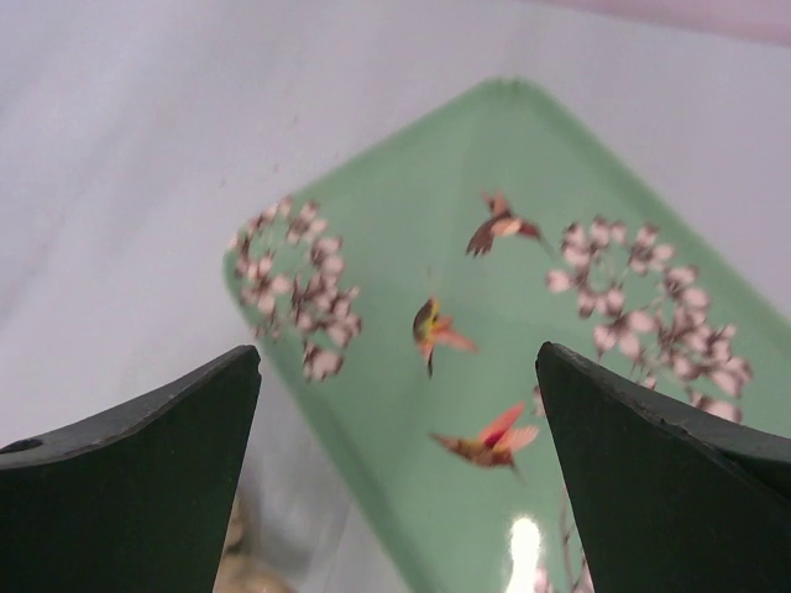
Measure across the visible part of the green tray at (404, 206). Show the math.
Real size ~ 31.5 cm
Edge pixels: (332, 458), (696, 235)
Size in pixels = sqrt((696 - 332)**2 + (458 - 235)**2) = 427 px
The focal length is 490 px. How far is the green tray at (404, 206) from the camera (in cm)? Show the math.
Depth = focal length * real size / size in pixels = 490 * 31.5 / 427 = 36.1 cm
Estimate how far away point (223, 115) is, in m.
0.434
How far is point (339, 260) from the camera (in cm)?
37.6
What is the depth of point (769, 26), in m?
0.426
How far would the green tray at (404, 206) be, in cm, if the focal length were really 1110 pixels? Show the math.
Depth = focal length * real size / size in pixels = 1110 * 31.5 / 427 = 81.9 cm
